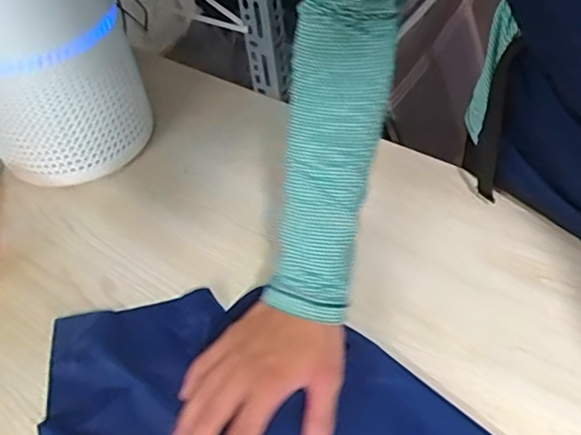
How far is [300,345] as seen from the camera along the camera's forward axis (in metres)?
0.450

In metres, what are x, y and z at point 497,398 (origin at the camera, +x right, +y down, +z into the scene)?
(0.173, 0.150, 0.480)

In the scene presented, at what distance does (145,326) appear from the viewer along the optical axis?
554mm

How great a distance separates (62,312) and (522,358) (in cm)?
44.1

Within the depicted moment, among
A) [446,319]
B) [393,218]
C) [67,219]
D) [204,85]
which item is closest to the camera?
[446,319]

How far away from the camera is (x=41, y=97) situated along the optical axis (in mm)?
606

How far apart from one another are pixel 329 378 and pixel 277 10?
0.465 metres

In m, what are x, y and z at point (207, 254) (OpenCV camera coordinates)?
(-0.089, 0.039, 0.616)

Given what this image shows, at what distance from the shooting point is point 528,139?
0.503 m

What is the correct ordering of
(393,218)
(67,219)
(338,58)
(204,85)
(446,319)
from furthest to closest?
(204,85)
(67,219)
(393,218)
(446,319)
(338,58)

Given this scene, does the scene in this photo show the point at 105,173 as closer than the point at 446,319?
No

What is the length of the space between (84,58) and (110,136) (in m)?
0.101

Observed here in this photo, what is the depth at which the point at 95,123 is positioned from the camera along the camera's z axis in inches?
25.70

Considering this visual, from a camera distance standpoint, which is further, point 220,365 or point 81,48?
point 81,48

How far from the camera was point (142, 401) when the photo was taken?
505 millimetres

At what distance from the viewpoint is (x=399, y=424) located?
464 mm

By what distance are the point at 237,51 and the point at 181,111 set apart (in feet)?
0.712

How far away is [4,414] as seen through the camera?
52.0 cm

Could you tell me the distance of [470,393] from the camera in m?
0.486

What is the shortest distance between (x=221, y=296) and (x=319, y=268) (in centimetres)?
17.7

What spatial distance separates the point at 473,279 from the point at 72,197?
46.9 centimetres

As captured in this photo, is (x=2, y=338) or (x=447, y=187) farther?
(x=447, y=187)

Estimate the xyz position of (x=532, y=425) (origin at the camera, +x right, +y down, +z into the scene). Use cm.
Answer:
(19.5, 16.7, 46.2)
